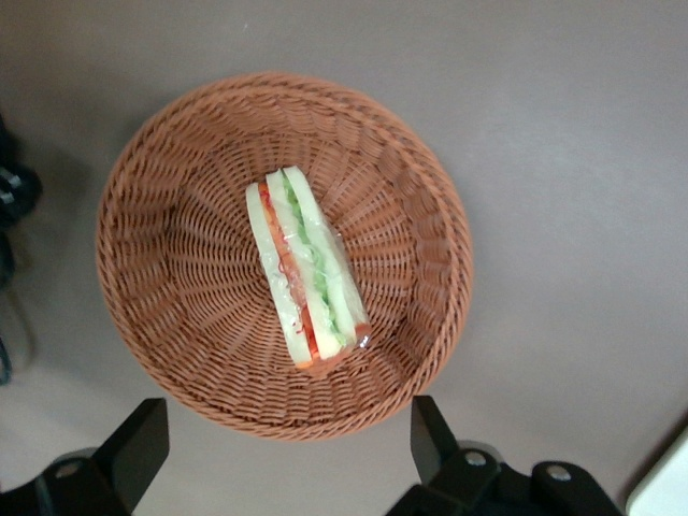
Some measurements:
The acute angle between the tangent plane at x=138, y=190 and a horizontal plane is 60 deg.
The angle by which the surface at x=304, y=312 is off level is 37 deg.
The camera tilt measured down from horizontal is 74 deg.
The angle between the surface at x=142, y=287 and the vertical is 30 deg.
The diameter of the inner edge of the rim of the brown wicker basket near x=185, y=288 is 272 mm.
